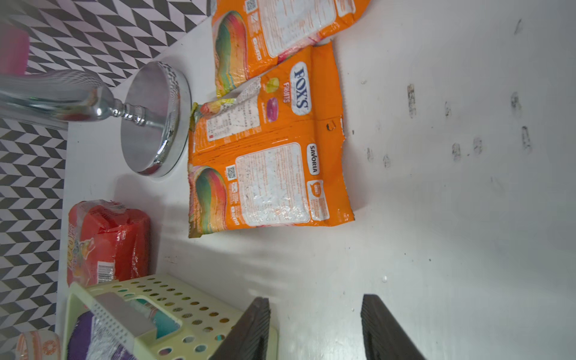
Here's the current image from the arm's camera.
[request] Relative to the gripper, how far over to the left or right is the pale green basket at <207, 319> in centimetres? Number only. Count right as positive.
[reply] -8.2
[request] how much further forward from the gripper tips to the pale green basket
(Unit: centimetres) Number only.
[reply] 4.4
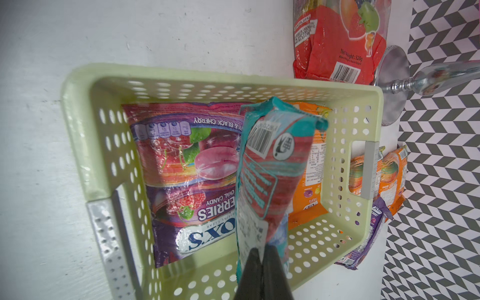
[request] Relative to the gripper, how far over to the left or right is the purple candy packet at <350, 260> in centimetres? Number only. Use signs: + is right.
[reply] +23.0
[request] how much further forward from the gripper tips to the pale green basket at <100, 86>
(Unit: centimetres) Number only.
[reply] 3.8
